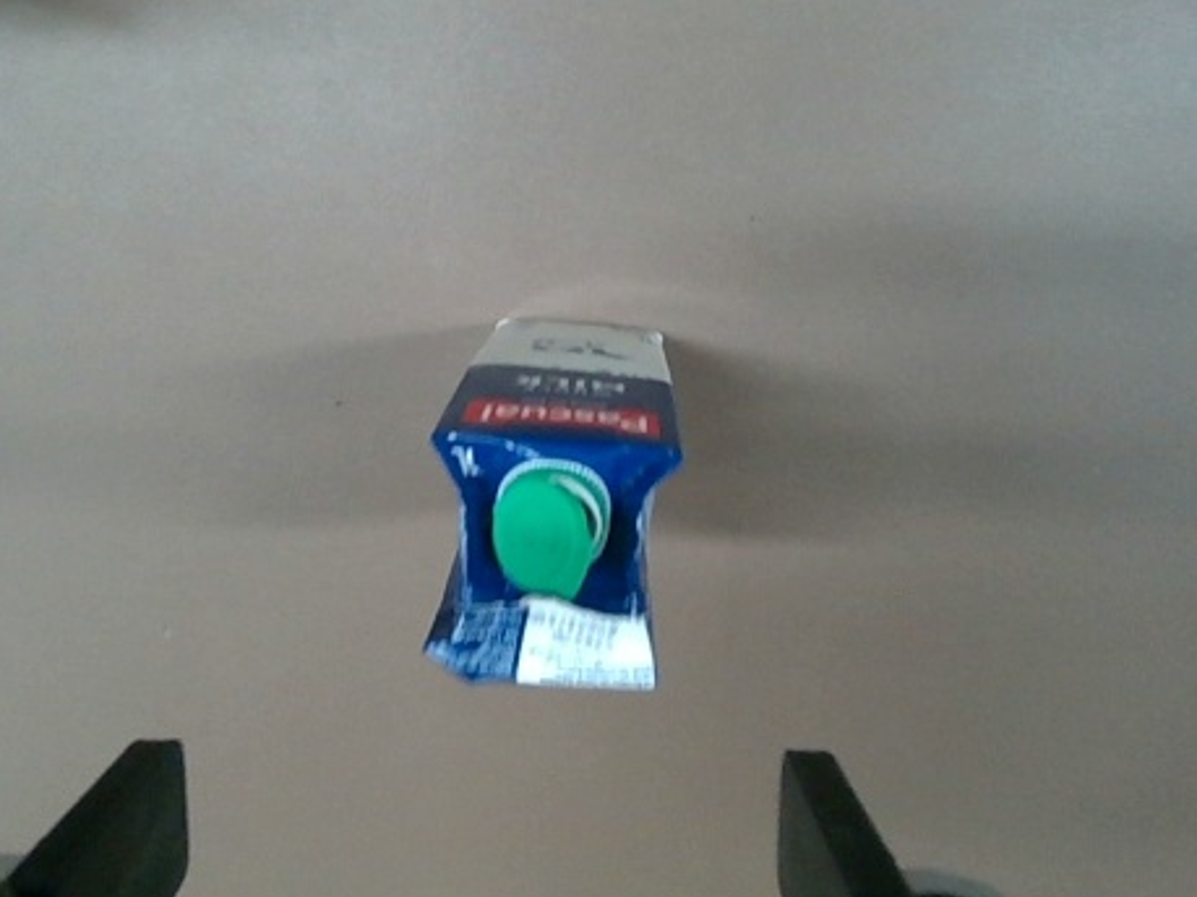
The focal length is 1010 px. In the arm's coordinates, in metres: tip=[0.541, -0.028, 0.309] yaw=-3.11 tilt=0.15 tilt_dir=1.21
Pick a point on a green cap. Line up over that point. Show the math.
Green cap: pixel (554, 501)
Going straight down, the gripper lands at: (531, 569)
Error right in the picture ≈ 0.007 m
Error up in the picture ≈ 0.019 m
Picture right, in the arm's axes = (cos(yaw), sin(yaw)) = (cos(-3.11), sin(-3.11)) = (-1.000, -0.032)
Picture up, in the arm's axes = (-sin(yaw), cos(yaw)) = (0.032, -1.000)
Move = error right * picture right + error up * picture up = 0.007 * (-1.000, -0.032) + 0.019 * (0.032, -1.000) = (-0.006, -0.019) m
Target = tip + move = (0.541, -0.028) + (-0.006, -0.019) = (0.535, -0.047) m
Length of the move = sqrt((-0.006)^2 + (-0.019)^2) = 0.01992 m
Already lined up (within 0.02 m)? 0.01992 < 0.02, so yes
